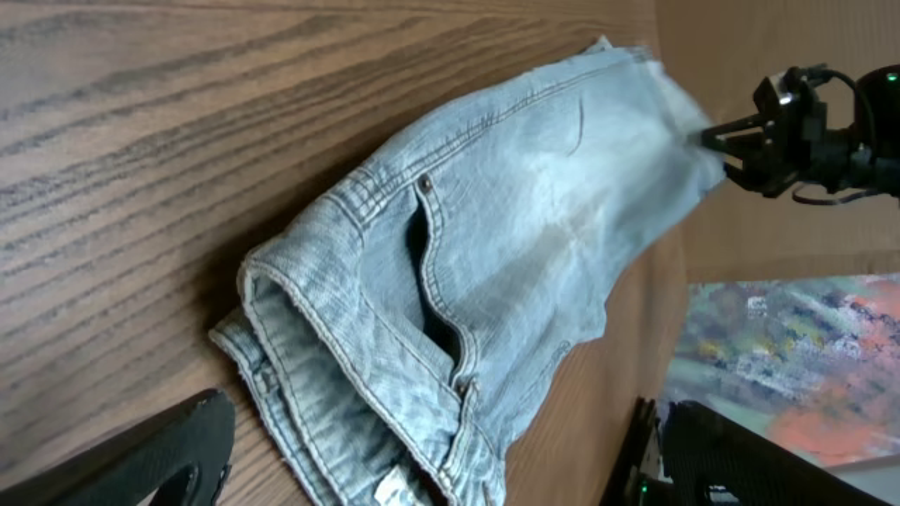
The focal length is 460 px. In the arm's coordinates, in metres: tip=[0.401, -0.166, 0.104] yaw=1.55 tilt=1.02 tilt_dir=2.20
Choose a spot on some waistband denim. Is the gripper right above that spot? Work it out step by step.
Waistband denim: pixel (426, 288)
Where the gripper would land: (196, 359)
Offset right in the image: about 0.101 m
Offset up in the image: about 0.028 m
Image right, in the arm's axes = (cos(yaw), sin(yaw)) = (cos(1.55), sin(1.55)) = (0.021, 1.000)
Image up, in the arm's axes = (-sin(yaw), cos(yaw)) = (-1.000, 0.021)
Move = offset right * image right + offset up * image up = 0.101 * (0.021, 1.000) + 0.028 * (-1.000, 0.021) = (-0.026, 0.102) m
New position = tip + move = (0.401, -0.166) + (-0.026, 0.102) = (0.375, -0.064) m
Length of the move = sqrt((-0.026)^2 + 0.102^2) = 0.105 m
Lined up (within 0.02 m)? 0.105 >= 0.02, so no
